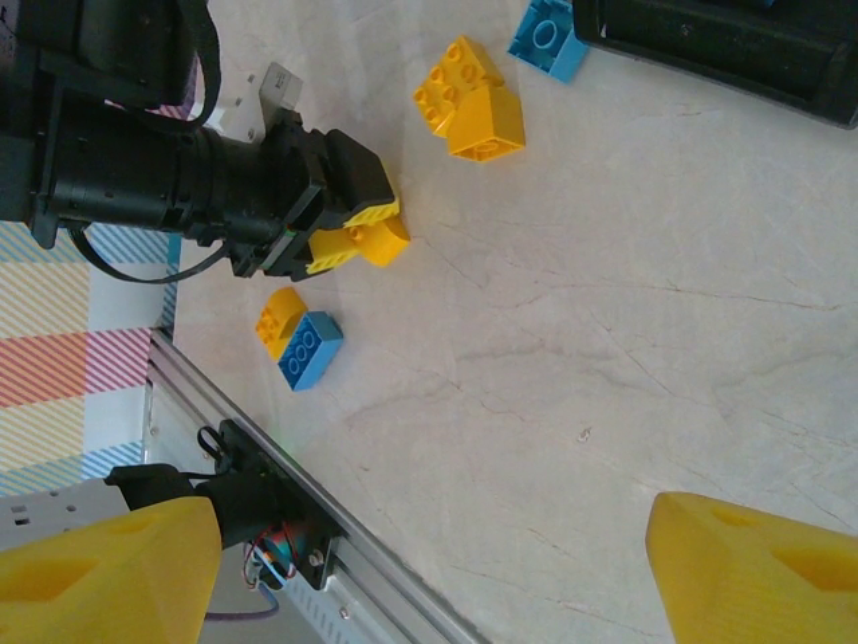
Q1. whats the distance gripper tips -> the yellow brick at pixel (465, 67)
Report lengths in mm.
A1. 271 mm

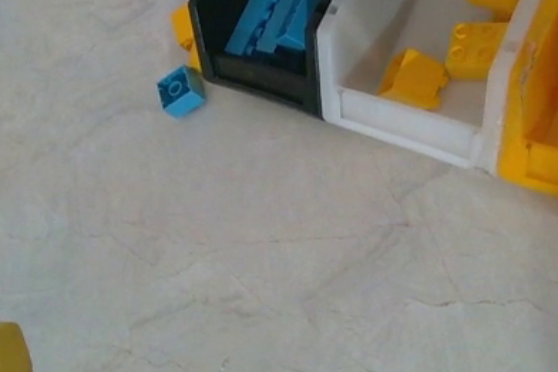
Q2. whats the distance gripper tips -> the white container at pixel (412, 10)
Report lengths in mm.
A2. 351 mm

